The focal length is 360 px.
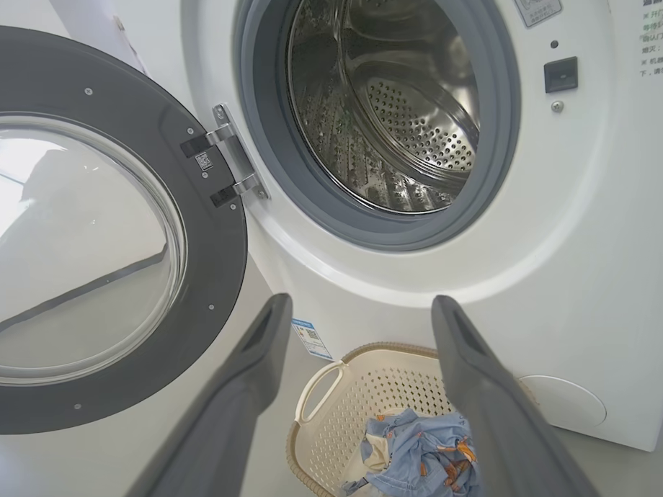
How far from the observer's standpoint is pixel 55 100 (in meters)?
0.36

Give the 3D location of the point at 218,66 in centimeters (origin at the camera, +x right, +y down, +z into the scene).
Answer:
(-13.2, -21.2, 41.6)

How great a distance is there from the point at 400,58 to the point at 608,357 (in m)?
0.51

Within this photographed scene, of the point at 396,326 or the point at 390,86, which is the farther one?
the point at 390,86

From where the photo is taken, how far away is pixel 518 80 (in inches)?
9.92

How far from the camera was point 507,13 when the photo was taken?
0.762 feet

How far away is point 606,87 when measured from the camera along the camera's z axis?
21.8 cm

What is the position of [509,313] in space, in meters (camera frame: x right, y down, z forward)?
(0.186, 0.069, 0.362)

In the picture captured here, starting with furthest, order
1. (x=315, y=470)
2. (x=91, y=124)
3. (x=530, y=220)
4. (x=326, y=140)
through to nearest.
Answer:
(x=326, y=140) > (x=315, y=470) > (x=91, y=124) > (x=530, y=220)

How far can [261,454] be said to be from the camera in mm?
581

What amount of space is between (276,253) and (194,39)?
30.2 centimetres

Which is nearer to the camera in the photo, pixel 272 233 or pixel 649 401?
pixel 649 401

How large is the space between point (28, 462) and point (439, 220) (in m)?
1.00

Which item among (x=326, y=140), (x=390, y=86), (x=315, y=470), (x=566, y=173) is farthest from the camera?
(x=390, y=86)

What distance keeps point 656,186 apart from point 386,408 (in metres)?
0.46

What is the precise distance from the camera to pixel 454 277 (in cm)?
40.2

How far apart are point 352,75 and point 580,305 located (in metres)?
0.49

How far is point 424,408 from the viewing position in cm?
50.8

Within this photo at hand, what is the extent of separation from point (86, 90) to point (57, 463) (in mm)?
789

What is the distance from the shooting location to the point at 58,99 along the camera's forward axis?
1.176ft

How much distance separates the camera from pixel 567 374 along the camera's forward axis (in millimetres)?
359

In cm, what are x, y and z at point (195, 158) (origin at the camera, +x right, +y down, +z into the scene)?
(-16.3, -10.8, 43.2)

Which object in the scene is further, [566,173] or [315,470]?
[315,470]
